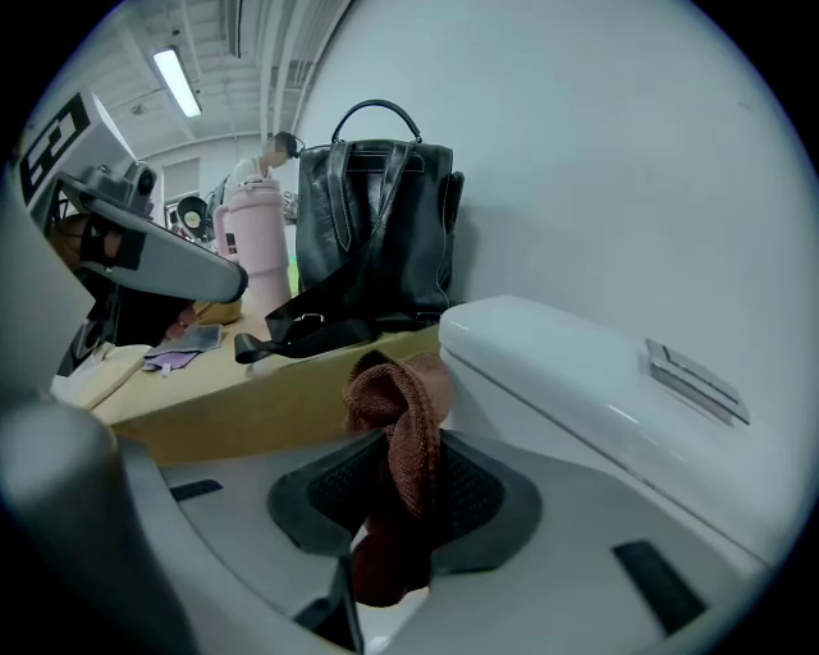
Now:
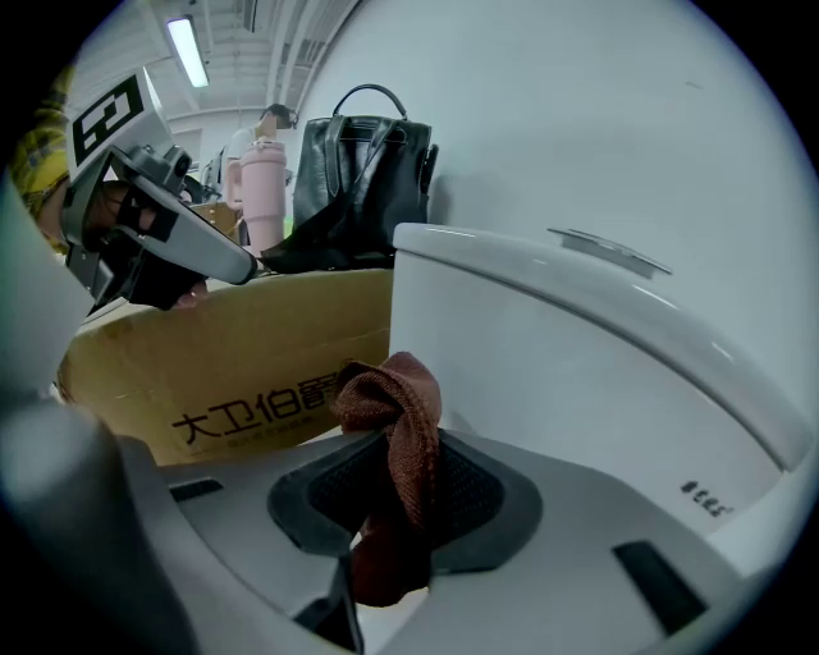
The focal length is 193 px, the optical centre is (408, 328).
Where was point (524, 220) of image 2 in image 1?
[570, 267]
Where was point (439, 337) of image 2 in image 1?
hidden
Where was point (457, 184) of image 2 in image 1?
[484, 217]
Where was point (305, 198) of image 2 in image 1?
[309, 249]
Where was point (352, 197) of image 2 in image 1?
[369, 250]
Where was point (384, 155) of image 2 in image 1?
[400, 188]
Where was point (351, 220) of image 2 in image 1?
[369, 279]
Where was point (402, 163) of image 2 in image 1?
[422, 197]
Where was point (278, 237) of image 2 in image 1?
[284, 294]
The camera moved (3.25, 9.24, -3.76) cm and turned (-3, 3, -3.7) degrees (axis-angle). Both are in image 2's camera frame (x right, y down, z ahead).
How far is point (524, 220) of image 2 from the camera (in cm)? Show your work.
In image 1: (570, 267)
Lens distortion: too large to triangulate
Depth ≈ 26.1 cm
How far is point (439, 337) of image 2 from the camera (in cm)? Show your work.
In image 1: hidden, so can't triangulate
Depth ≈ 16.7 cm
